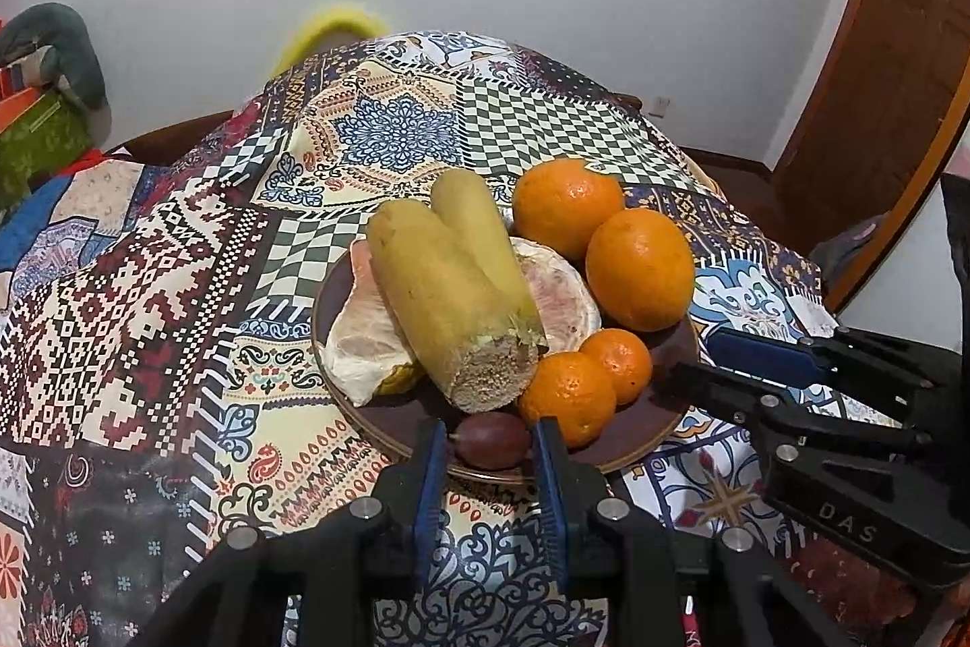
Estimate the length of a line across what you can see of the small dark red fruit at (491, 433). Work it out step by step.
Physical size: about 2.0 cm
Edges: (489, 412), (495, 471)
Size in pixels = sqrt((495 - 489)^2 + (471 - 412)^2) = 59 px
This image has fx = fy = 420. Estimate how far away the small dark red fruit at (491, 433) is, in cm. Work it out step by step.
Depth = focal length * physical size / size in pixels = 420 * 2.0 / 59 = 14.2 cm
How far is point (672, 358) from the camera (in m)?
0.193
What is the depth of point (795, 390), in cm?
20.1
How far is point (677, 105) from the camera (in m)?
1.486
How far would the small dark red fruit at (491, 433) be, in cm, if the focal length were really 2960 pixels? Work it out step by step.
Depth = focal length * physical size / size in pixels = 2960 * 2.0 / 59 = 100.3 cm
